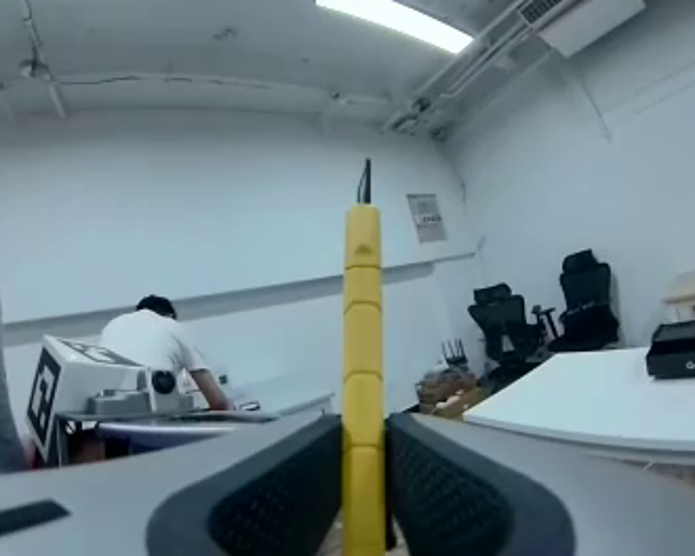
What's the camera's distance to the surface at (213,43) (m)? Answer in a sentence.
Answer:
The depth is 1.89m.
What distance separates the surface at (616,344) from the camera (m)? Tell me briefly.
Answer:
About 2.22m from the camera.
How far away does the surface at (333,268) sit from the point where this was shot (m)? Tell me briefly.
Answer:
Depth: 2.65m.
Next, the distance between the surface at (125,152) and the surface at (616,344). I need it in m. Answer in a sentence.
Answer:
My estimate is 4.28m.
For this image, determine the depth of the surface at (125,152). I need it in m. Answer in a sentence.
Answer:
The depth is 2.03m.
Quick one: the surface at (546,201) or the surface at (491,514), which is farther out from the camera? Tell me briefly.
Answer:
Probably the surface at (546,201).
